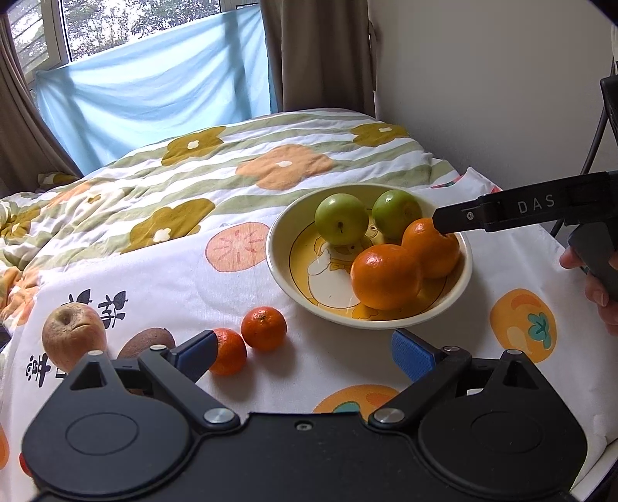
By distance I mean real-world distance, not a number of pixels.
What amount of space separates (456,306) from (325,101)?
1.408 m

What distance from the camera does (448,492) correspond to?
36 millimetres

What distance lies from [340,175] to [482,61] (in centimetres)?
62.7

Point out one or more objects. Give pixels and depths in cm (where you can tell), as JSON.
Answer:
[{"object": "white fruit-print cloth", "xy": [386, 348]}, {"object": "wrinkled apple", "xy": [73, 334], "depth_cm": 19.0}, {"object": "brown kiwi", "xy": [146, 343]}]

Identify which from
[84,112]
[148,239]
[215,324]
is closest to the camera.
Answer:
[215,324]

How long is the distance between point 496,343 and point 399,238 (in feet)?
0.483

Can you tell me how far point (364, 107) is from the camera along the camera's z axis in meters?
1.348

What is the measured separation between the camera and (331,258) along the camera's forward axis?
297 mm

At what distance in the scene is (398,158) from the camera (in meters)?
0.795

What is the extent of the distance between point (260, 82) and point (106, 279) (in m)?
1.438

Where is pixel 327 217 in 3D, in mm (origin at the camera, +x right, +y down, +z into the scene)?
(23, -50, 280)

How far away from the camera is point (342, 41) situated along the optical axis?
1.097 metres

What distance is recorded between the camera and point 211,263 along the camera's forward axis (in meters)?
0.315

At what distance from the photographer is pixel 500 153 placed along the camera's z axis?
0.704 m

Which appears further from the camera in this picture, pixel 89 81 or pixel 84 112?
pixel 84 112

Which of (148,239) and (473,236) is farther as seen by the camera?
(148,239)

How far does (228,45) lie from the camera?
3.674 ft

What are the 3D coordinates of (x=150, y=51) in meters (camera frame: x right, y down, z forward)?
(-0.778, -1.096, 0.994)
